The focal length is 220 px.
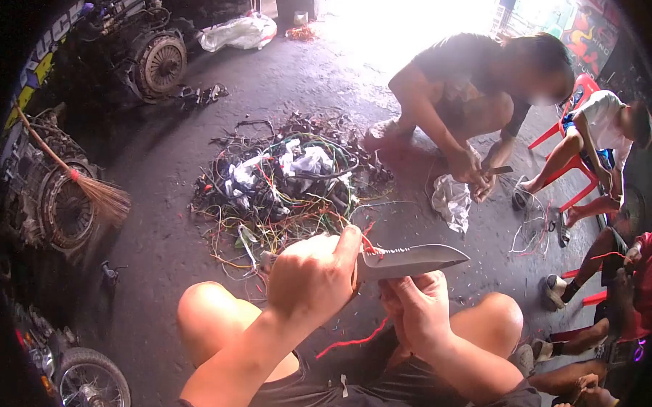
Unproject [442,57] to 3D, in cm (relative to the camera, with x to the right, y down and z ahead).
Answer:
(33.7, -43.7, 48.5)

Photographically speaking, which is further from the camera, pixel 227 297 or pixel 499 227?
pixel 499 227

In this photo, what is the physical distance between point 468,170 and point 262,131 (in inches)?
35.93

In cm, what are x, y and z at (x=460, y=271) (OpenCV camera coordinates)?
(53.8, 27.0, 74.5)

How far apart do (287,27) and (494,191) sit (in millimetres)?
2096

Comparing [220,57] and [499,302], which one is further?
[220,57]

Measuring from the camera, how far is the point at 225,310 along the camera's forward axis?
0.916 ft

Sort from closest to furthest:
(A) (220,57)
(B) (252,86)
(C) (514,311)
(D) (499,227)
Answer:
(C) (514,311)
(D) (499,227)
(B) (252,86)
(A) (220,57)

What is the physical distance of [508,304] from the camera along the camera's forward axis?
0.845 feet

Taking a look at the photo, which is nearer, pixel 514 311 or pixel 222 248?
pixel 514 311

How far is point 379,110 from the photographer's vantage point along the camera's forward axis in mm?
1106

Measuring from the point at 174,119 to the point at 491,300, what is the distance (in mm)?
1634

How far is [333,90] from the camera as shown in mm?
1164

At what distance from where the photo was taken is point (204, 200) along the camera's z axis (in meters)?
0.875

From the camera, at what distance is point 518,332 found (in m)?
0.229

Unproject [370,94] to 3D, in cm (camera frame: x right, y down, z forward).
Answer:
(24.9, -62.6, 115.6)

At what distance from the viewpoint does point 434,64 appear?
52.6 centimetres

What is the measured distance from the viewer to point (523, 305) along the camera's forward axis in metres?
0.668

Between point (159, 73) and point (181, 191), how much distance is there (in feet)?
3.180

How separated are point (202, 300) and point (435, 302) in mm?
308

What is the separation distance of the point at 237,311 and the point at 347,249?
214mm

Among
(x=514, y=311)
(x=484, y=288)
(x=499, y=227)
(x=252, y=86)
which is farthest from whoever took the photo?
(x=252, y=86)

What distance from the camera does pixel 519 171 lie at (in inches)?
37.20
